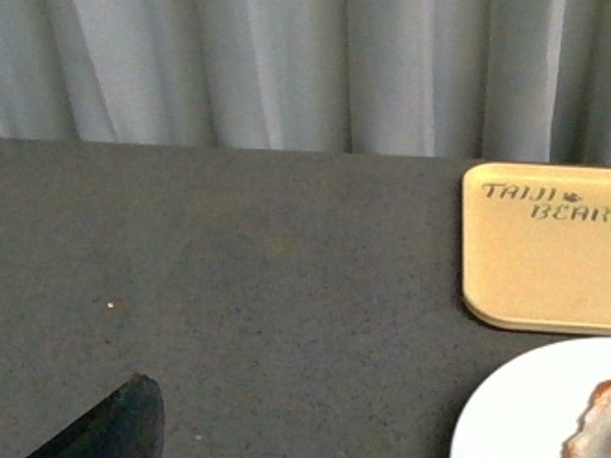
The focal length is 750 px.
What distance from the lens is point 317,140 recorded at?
72.5 centimetres

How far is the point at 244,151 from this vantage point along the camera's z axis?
0.758 metres

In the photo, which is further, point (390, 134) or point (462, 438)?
point (390, 134)

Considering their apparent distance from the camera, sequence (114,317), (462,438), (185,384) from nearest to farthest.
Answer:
(462,438) < (185,384) < (114,317)

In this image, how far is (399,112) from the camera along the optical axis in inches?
26.56

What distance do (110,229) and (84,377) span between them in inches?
7.43

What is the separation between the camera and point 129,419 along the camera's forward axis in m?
0.092

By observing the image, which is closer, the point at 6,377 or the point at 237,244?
the point at 6,377

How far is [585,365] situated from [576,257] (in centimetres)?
16.0

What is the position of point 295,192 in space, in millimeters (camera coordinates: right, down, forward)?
(-8, -32, 676)

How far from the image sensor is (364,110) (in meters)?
0.685

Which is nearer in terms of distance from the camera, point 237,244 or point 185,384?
point 185,384

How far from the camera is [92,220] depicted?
0.646m

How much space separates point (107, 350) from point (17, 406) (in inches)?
2.45

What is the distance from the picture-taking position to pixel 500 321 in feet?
1.564

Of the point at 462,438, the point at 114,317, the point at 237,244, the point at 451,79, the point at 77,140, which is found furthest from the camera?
the point at 77,140

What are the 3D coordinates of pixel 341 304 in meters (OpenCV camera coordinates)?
(0.026, 0.052, 0.516)

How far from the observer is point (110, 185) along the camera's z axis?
2.318ft

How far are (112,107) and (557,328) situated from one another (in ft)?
1.486

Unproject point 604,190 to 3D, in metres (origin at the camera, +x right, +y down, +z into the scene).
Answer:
(0.266, -0.034, 0.639)

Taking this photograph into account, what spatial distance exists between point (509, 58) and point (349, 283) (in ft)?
0.870

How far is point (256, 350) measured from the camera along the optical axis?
477 mm

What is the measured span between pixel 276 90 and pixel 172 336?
0.283 metres
